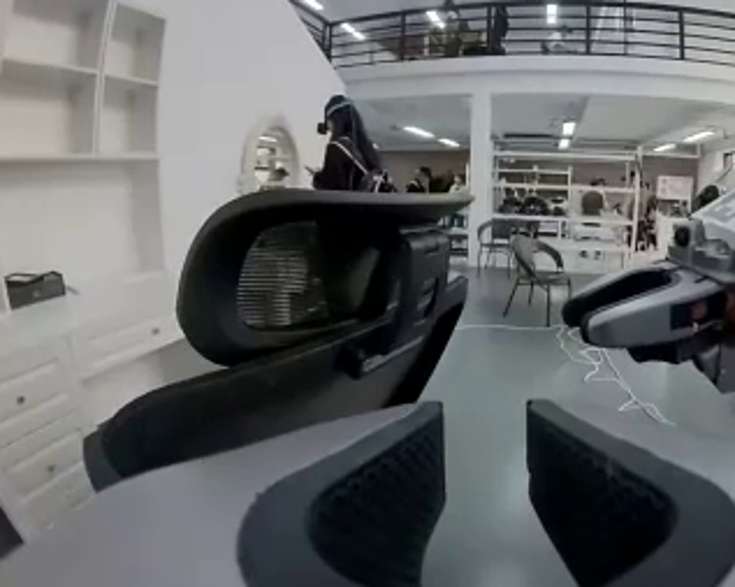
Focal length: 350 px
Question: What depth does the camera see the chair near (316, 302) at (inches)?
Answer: 13.7 inches

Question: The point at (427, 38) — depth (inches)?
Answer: 167.8 inches

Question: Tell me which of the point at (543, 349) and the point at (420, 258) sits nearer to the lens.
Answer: The point at (420, 258)

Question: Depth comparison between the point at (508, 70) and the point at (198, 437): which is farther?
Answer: The point at (508, 70)

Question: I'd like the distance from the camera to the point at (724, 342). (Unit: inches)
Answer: 6.6 inches

